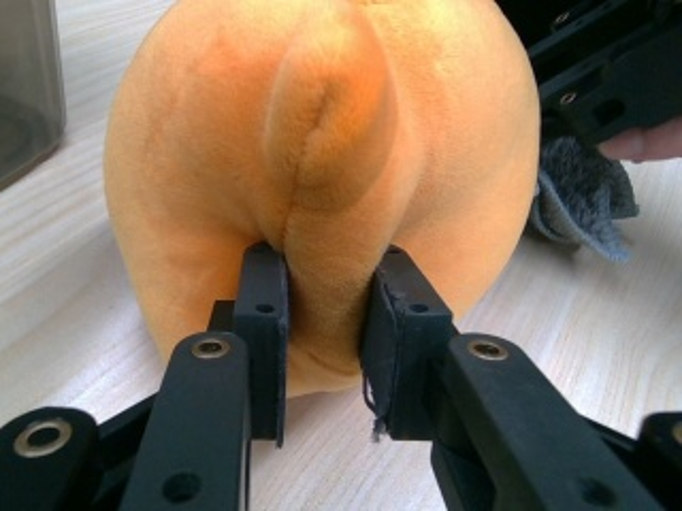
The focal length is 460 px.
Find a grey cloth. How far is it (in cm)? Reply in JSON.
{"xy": [585, 199], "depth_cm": 20.0}
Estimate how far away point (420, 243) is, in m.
0.100
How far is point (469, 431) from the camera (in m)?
0.061
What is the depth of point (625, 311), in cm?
20.1
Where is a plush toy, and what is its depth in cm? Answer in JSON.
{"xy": [322, 122], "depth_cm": 7.2}
